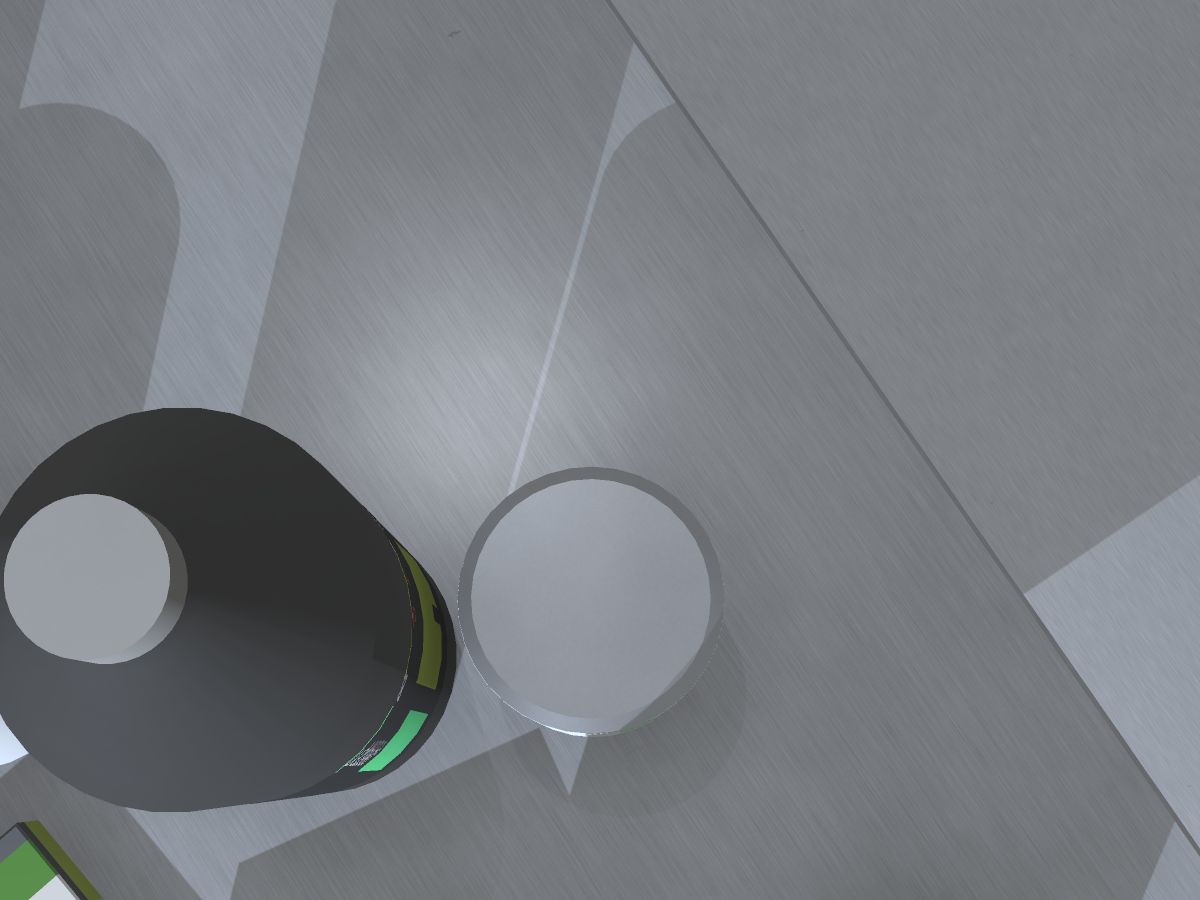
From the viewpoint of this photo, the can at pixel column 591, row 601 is 57.8 cm away.
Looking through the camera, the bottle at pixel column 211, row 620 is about 40.7 cm away.
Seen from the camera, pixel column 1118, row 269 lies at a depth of 166.8 cm.
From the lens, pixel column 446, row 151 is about 71.0 cm away.
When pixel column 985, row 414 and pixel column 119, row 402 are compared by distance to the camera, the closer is pixel column 119, row 402.
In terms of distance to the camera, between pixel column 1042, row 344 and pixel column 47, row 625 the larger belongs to pixel column 1042, row 344.
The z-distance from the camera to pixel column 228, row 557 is 41.3 cm.
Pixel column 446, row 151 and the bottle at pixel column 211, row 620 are 33.3 cm apart.
